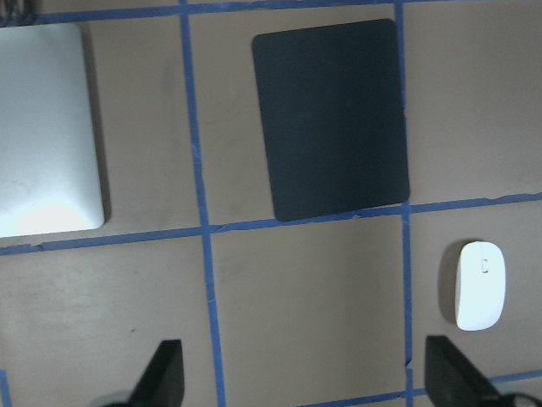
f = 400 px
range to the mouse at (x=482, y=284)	46.4 cm
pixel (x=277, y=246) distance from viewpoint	45.8 cm
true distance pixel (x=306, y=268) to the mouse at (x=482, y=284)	20.6 cm
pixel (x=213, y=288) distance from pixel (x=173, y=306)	5.0 cm
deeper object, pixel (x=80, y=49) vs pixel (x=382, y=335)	pixel (x=382, y=335)
